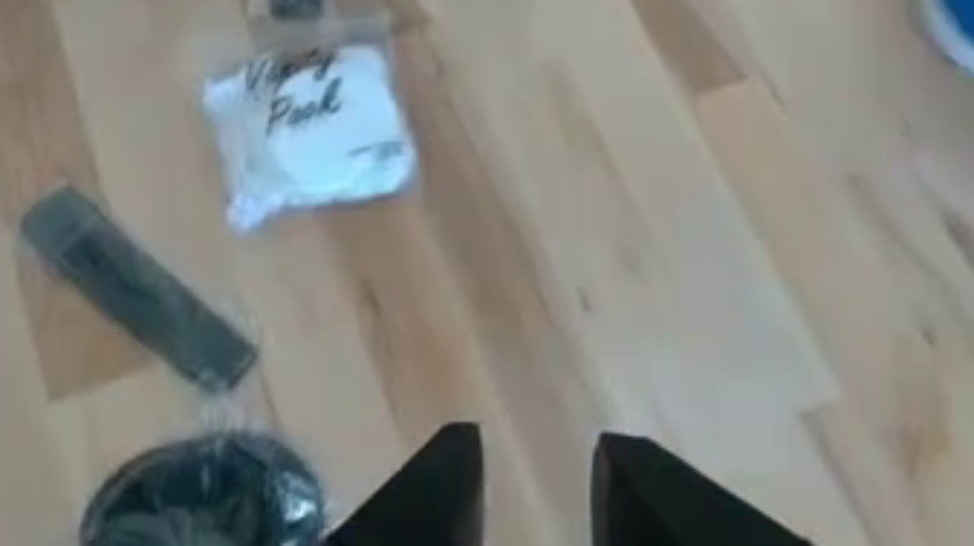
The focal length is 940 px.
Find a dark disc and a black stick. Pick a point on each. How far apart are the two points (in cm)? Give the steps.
Dark disc: at (195, 518), depth ≈ 36.8 cm
Black stick: at (134, 281), depth ≈ 41.0 cm
Offset in the image plane ≈ 10.1 cm
Depth offset = 41.0 − 36.8 = 4.2 cm
Straight-line distance = √(offset in the image plane² + depth offset²) = √(10.1² + 4.2²) = 10.9 cm
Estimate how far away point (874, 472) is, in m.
0.372
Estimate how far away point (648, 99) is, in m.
0.432
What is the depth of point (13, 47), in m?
0.454
